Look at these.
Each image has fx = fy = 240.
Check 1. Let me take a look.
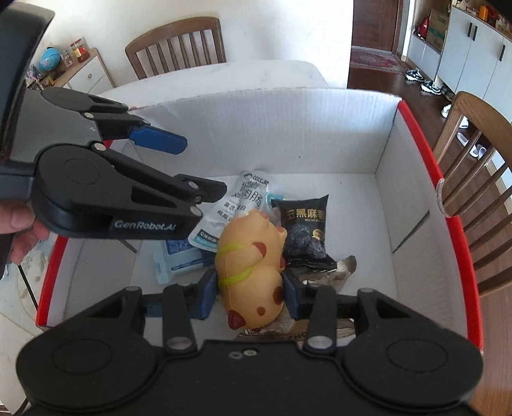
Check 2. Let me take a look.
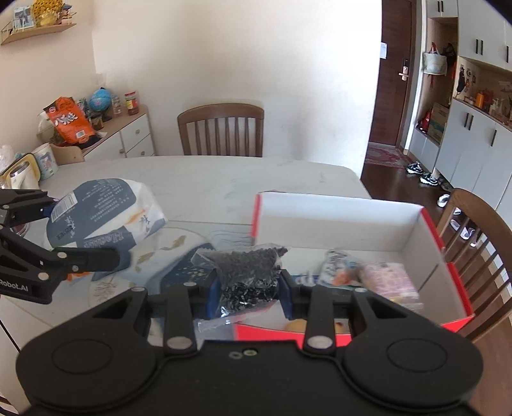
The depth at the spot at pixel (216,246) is 421 mm.
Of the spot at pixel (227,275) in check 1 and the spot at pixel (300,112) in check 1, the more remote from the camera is the spot at pixel (300,112) in check 1.
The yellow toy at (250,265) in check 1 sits 128 mm from the camera.
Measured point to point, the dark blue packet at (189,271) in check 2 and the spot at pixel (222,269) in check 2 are 264 mm apart.
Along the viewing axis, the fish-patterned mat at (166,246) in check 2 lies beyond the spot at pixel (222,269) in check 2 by 288 mm.
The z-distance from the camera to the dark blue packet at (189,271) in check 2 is 377 mm.
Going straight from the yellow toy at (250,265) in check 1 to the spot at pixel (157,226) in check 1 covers 53 mm.
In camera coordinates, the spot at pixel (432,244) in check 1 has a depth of 131 mm.
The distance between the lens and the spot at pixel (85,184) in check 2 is 184 mm.
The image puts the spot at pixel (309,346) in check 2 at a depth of 55 mm.
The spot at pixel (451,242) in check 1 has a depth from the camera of 109 mm.
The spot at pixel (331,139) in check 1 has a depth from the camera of 220 mm.
